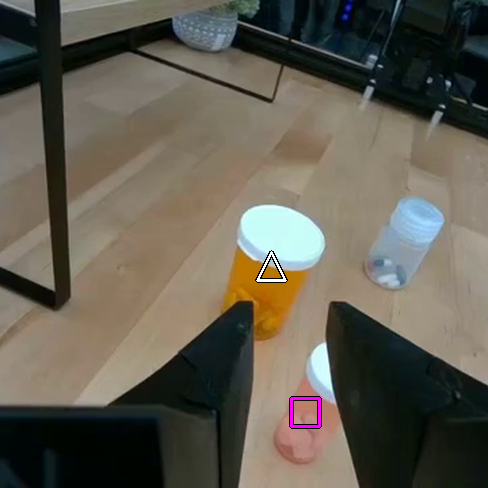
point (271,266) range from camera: 22 cm
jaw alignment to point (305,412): 1 cm right, 7 cm down
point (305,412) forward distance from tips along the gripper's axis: 6 cm
